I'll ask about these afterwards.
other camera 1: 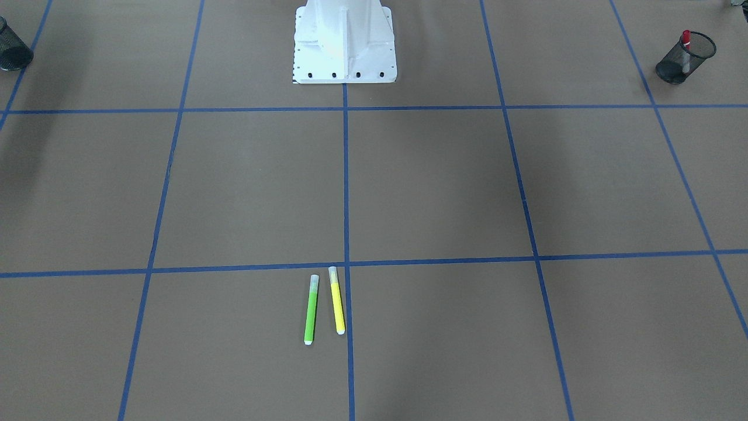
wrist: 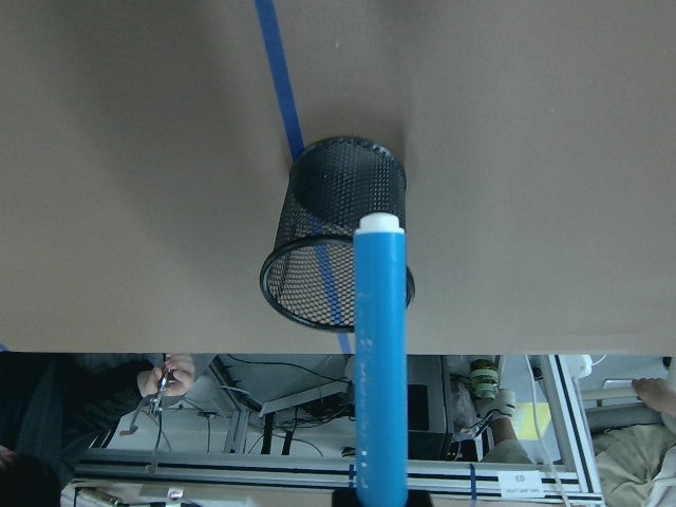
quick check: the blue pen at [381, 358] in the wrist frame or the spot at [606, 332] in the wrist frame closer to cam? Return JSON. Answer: {"result": "blue pen at [381, 358] in the wrist frame"}
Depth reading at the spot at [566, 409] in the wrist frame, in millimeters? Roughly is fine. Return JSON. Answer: {"result_mm": 1013}
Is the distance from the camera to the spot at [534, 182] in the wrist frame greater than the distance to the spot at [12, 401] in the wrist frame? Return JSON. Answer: {"result": false}
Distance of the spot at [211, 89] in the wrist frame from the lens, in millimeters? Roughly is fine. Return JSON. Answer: {"result_mm": 302}
